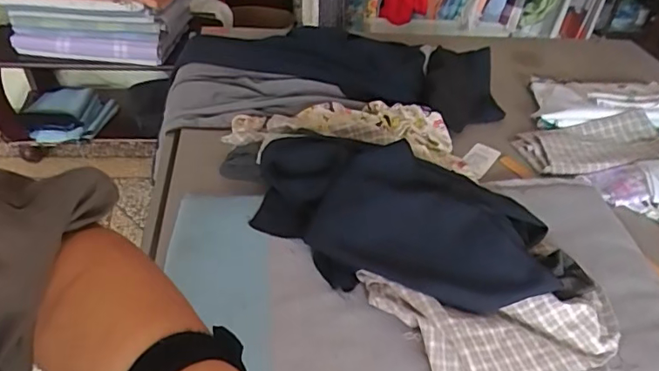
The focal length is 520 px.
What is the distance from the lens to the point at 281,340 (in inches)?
24.21

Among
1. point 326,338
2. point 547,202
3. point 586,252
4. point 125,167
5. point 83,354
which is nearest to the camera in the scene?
point 83,354

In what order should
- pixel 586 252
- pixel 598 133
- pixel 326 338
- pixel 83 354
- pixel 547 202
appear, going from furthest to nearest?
pixel 598 133, pixel 547 202, pixel 586 252, pixel 326 338, pixel 83 354

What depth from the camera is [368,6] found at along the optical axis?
2696mm

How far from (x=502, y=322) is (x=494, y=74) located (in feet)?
2.280

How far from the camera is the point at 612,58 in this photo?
150.1cm

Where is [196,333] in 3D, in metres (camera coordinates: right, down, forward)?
(-0.067, 0.075, 0.260)

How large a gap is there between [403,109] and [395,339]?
50.8 centimetres

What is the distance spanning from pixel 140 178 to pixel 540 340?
1821mm

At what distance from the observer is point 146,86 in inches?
93.50

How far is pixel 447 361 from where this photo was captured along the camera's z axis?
593 millimetres

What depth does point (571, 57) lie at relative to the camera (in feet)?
4.862

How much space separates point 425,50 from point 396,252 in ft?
1.948

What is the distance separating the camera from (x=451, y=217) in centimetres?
65.4

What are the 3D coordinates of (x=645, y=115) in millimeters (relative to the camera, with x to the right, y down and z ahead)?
(649, -144, 1062)

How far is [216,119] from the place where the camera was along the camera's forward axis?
97.5 cm

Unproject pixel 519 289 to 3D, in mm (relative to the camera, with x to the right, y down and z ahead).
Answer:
(232, 127, 629)

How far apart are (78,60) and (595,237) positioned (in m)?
1.746

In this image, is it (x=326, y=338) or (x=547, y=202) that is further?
(x=547, y=202)

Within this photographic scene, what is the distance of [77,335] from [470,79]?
985 mm

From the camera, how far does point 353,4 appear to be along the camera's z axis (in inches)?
103.47

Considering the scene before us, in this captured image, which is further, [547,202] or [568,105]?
[568,105]
